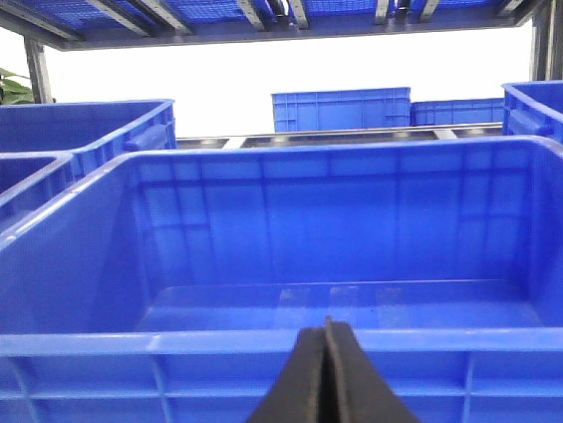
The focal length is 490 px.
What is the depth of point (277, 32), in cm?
196.9
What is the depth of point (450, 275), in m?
0.53
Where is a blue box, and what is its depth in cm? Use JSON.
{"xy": [539, 115], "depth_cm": 60.4}
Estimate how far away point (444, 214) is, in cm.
50.4
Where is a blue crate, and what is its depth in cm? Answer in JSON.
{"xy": [382, 107], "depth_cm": 143.9}
